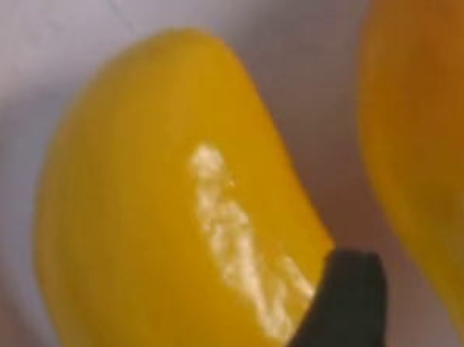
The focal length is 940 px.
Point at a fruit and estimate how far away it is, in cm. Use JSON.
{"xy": [183, 244], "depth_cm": 18.6}
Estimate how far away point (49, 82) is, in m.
0.234
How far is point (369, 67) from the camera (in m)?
0.205
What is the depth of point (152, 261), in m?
0.186
